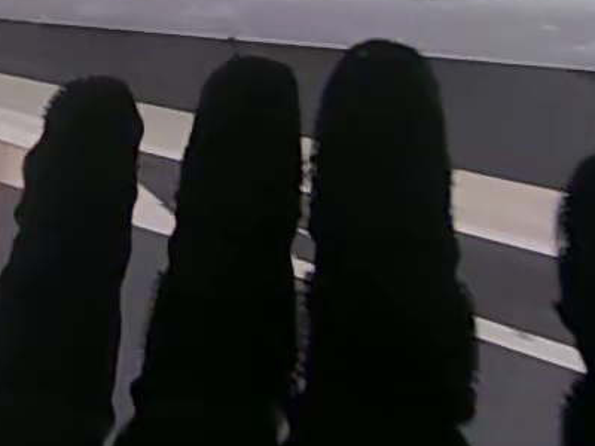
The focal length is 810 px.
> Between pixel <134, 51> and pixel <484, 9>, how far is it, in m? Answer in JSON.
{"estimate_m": 0.319}
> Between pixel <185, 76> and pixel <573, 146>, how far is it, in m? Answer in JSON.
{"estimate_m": 0.272}
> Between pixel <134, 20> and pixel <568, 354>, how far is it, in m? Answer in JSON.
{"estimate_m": 0.350}
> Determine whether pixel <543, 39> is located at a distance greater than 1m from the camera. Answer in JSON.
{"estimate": false}
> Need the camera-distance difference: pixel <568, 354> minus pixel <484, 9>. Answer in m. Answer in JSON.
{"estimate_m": 0.104}
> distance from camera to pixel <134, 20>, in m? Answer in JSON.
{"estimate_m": 0.579}
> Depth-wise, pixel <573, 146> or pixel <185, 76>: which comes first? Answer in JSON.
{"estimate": "pixel <573, 146>"}
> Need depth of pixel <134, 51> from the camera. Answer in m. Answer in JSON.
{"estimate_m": 0.642}
